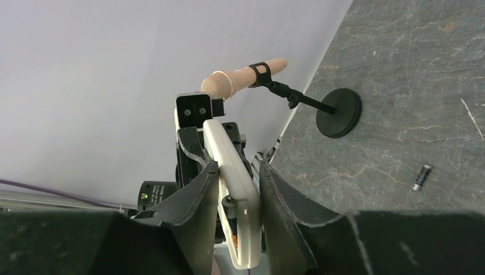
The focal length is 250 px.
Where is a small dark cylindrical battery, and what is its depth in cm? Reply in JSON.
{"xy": [425, 172], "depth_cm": 37.5}
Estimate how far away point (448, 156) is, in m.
0.36
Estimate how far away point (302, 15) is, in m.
0.67
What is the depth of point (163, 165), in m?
0.73
